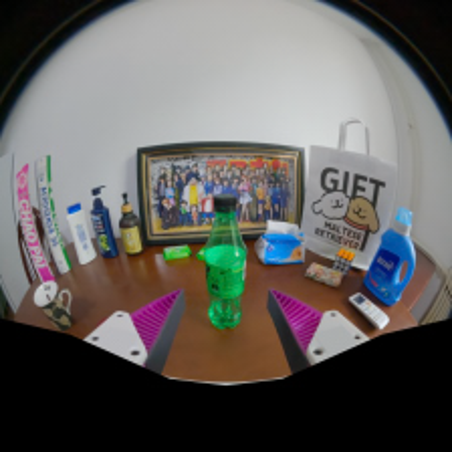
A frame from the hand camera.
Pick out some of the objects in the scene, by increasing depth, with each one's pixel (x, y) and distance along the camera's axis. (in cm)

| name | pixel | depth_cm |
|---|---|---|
| green plastic bottle | [224, 253] | 23.6 |
| white gift bag | [348, 202] | 43.1 |
| dark blue pump bottle | [99, 214] | 45.0 |
| white bottle | [85, 251] | 45.3 |
| blue tissue pack | [271, 249] | 49.0 |
| brown pump bottle | [132, 237] | 50.7 |
| green small box | [180, 251] | 53.7 |
| framed group photo | [178, 184] | 57.8 |

